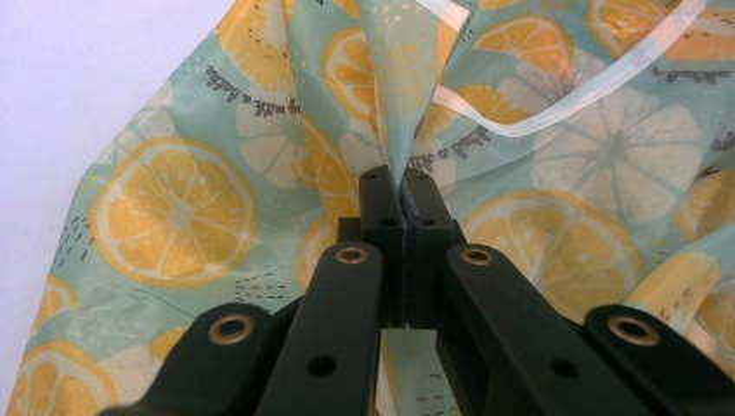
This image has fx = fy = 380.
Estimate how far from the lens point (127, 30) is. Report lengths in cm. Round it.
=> ~19 centimeters
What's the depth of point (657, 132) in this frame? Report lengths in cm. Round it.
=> ~15 centimeters
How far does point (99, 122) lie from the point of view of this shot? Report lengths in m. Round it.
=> ~0.16 meters
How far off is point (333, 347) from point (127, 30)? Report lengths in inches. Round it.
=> ~8 inches
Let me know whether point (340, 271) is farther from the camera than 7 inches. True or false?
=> false
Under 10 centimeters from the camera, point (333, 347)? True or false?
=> true
